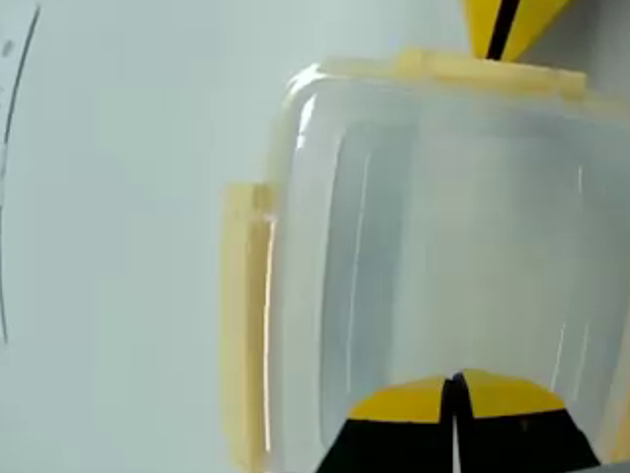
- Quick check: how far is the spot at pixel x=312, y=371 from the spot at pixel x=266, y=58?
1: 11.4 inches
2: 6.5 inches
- 2
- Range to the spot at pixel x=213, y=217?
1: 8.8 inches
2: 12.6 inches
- 1
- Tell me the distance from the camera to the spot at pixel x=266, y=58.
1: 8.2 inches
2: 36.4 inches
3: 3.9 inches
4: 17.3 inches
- 1
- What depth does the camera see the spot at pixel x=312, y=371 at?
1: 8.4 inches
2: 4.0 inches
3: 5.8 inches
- 1
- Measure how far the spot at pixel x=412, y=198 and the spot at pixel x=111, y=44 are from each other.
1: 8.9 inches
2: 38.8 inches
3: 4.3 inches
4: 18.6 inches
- 1
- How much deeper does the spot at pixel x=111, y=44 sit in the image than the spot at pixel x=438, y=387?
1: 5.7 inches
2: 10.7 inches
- 1
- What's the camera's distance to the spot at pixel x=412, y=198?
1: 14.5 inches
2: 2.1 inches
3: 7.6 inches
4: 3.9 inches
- 3
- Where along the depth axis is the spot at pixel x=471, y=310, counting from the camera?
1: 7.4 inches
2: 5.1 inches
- 1
